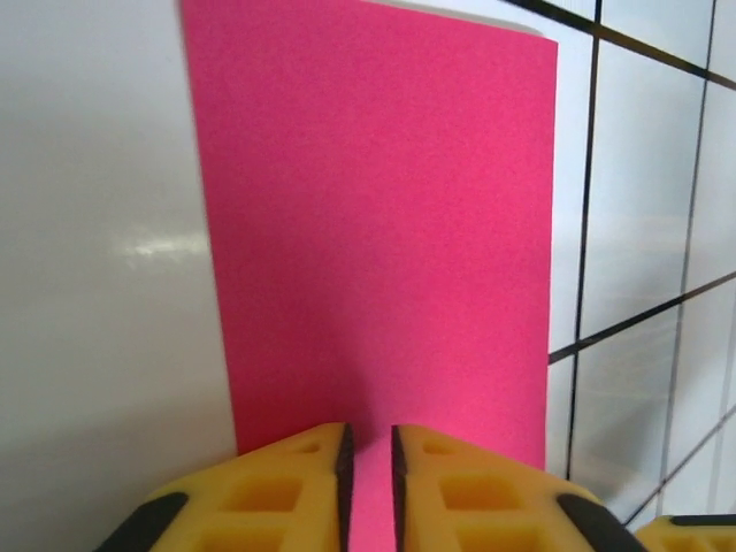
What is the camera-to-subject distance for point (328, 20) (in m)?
0.080

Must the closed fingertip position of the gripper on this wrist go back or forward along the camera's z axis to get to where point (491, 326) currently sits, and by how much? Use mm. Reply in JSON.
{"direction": "forward", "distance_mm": 29}

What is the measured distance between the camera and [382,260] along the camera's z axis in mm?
96

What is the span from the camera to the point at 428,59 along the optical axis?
0.096 metres

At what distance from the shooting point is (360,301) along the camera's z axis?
93mm

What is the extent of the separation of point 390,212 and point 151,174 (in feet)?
0.153

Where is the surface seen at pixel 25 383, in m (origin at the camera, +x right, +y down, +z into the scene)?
(-0.045, 0.014, 0.060)

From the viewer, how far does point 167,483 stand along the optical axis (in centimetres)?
7.4

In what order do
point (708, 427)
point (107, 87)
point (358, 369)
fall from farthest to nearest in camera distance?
point (708, 427) → point (358, 369) → point (107, 87)

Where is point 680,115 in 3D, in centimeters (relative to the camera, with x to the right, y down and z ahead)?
(12.9, -6.7, 18.5)

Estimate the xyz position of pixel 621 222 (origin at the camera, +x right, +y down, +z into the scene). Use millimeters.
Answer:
(93, -20, 164)

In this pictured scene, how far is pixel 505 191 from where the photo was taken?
0.388 ft

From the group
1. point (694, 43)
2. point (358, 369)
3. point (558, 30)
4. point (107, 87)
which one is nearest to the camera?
point (107, 87)

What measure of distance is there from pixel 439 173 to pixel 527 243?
41 millimetres

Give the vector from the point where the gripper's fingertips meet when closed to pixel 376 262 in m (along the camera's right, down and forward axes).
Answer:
(0.001, -0.037, 0.001)

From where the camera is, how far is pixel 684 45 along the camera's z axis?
0.583ft

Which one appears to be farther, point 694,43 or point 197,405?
point 694,43

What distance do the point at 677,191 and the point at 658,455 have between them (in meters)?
0.130

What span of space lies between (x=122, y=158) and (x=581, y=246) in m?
0.134

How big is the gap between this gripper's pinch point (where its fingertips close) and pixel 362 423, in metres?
0.006

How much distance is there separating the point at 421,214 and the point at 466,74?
0.113 ft

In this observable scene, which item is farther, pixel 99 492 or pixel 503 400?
pixel 503 400

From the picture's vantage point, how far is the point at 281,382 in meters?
0.084

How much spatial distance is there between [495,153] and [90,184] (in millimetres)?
89

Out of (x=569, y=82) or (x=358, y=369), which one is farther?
(x=569, y=82)

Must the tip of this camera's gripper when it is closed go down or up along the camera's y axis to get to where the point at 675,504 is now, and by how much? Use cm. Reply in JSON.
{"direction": "down", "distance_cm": 9.3}

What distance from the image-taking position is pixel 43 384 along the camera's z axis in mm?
61
